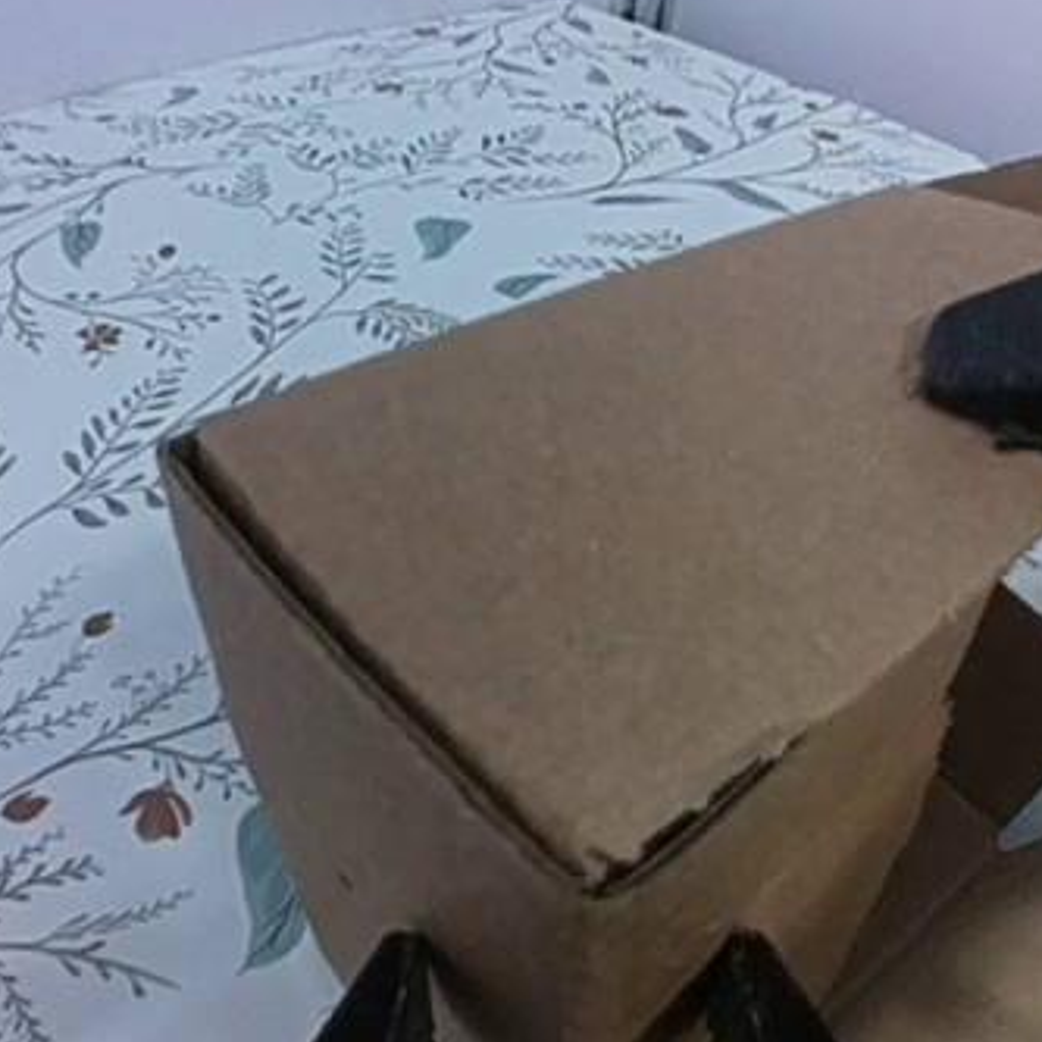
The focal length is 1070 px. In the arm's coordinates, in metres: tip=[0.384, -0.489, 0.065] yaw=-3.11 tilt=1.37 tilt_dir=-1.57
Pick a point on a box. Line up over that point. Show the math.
Box: pixel (592, 592)
Going straight down, the gripper lands at: (576, 985)
Gap right in the picture ≈ -0.005 m
Gap up in the picture ≈ 0.012 m
Picture right, in the arm's axes = (cos(yaw), sin(yaw)) = (cos(-3.11), sin(-3.11)) = (-1.000, -0.032)
Picture up, in the arm's axes = (-sin(yaw), cos(yaw)) = (0.032, -1.000)
Move = gap right × picture right + gap up × picture up = -0.005 × (-1.000, -0.032) + 0.012 × (0.032, -1.000) = (0.005, -0.012) m
Target = tip + move = (0.384, -0.489) + (0.005, -0.012) = (0.389, -0.501) m
Length of the move = √(0.005² + (-0.012)²) = 0.013 m
Lined up before the move (within 0.02 m)? 0.013 < 0.02, so yes
